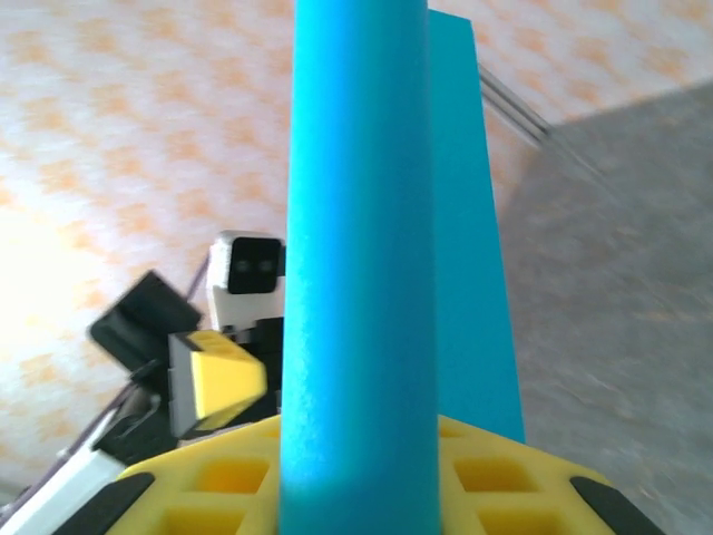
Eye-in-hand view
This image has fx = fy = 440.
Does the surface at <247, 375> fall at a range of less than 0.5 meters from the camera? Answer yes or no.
Yes
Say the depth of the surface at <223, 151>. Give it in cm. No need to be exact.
~73 centimeters
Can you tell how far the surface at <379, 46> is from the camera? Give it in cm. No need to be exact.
~6 centimeters
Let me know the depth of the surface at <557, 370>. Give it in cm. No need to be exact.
~49 centimeters
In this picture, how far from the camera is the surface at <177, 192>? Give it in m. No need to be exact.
~0.71 meters
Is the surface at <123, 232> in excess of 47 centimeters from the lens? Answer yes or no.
Yes
